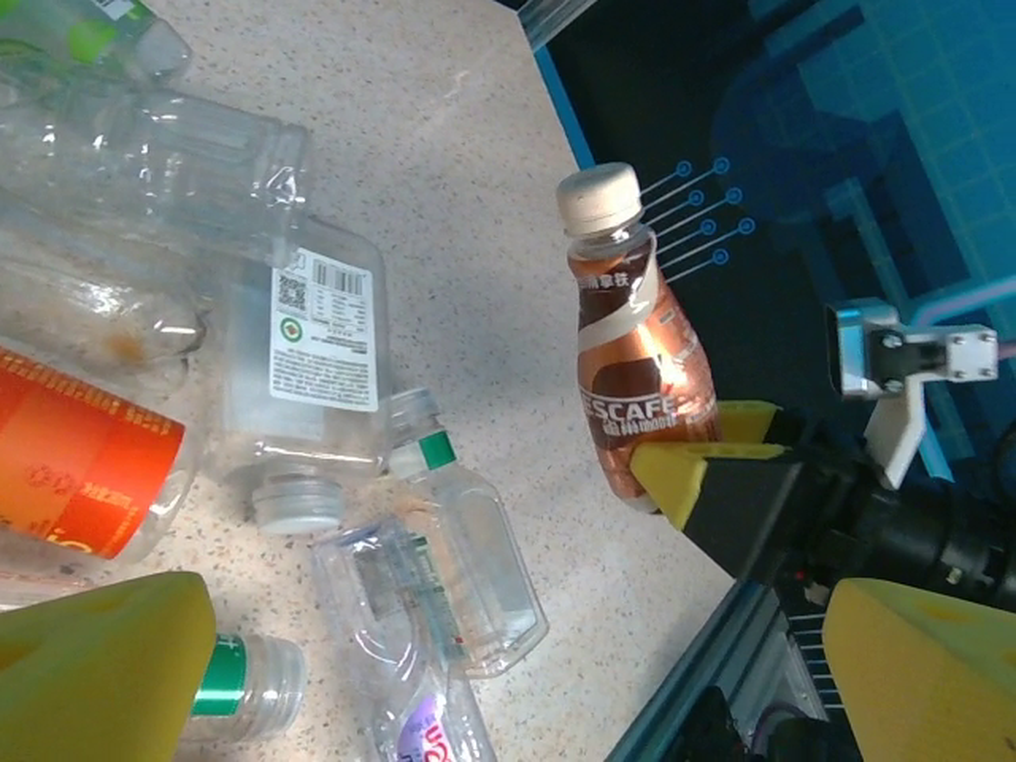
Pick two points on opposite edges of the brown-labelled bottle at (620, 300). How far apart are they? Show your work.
Physical span ~ 12.2 cm
Endpoints: (582, 170), (662, 440)
Span in pixels = sqrt((662 - 582)**2 + (440 - 170)**2) = 282 px
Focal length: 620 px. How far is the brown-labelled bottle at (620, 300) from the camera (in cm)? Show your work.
Depth = focal length * physical span / span in pixels = 620 * 12.2 / 282 = 26.8 cm
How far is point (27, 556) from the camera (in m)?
0.24
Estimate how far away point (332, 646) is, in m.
0.32
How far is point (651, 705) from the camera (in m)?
0.49
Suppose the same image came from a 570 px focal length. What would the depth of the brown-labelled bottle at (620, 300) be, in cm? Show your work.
Depth = focal length * physical span / span in pixels = 570 * 12.2 / 282 = 24.7 cm
